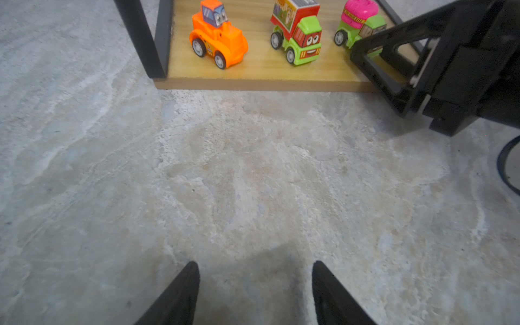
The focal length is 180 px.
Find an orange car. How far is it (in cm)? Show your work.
Location: (217, 38)
Endpoints: (193, 50), (231, 24)
Size in the image = √((231 − 193)² + (50 − 24)²) = 46 px
True size ≈ 3.8 cm
Depth = focal length × true size / size in the image = 180 × 3.8 / 46 = 14.9 cm
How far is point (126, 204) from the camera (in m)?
0.11
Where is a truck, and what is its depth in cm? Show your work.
Location: (296, 32)
Endpoints: (272, 32), (321, 32)
Size in the image = 321 − 272 = 49 px
True size ≈ 4.4 cm
Depth = focal length × true size / size in the image = 180 × 4.4 / 49 = 16.2 cm
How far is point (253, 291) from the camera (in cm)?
10.0
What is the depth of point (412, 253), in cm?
12.1
